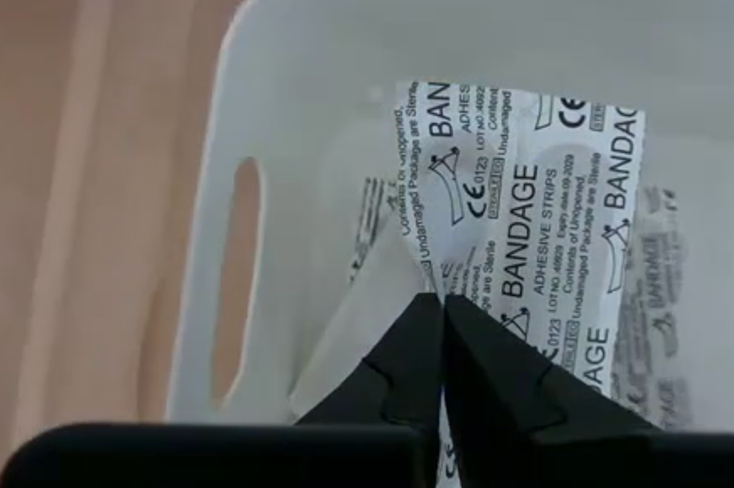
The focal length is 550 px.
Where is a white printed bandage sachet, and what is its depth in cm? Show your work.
Pixel: (519, 167)
Endpoints: (401, 220), (624, 251)
Apparent size = √((624 − 401)² + (251 − 220)²) = 225 px
Actual size ≈ 4.7 cm
Depth = focal length × actual size / apparent size = 550 × 4.7 / 225 = 11.5 cm
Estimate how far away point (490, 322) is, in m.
0.091
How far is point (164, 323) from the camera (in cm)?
18.9
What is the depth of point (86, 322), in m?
0.190
